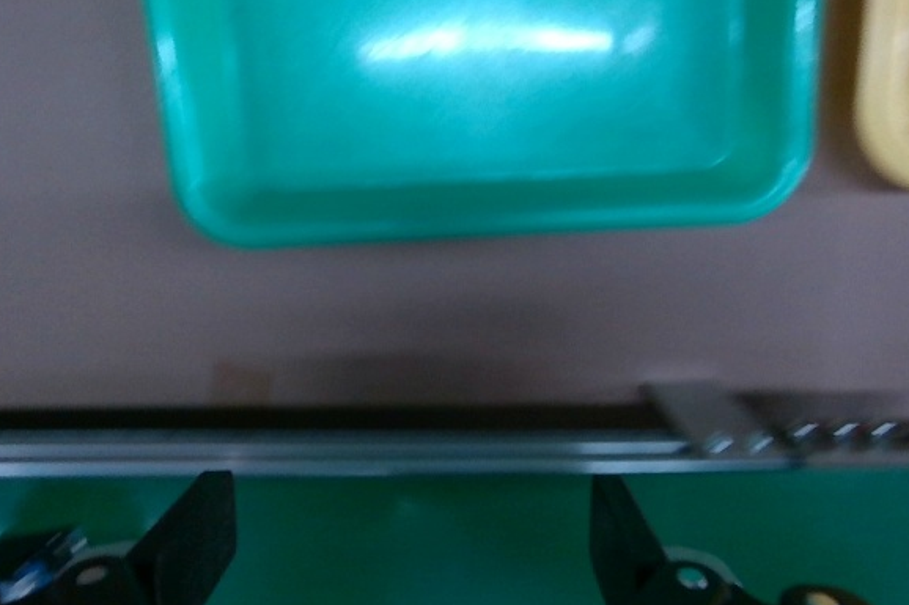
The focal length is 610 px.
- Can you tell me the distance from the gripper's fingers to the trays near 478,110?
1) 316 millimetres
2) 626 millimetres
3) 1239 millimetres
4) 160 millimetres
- 4) 160 millimetres
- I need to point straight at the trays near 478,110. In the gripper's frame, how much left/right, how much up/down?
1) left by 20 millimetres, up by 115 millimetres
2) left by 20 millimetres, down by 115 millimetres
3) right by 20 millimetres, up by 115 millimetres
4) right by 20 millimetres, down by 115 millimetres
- 3) right by 20 millimetres, up by 115 millimetres
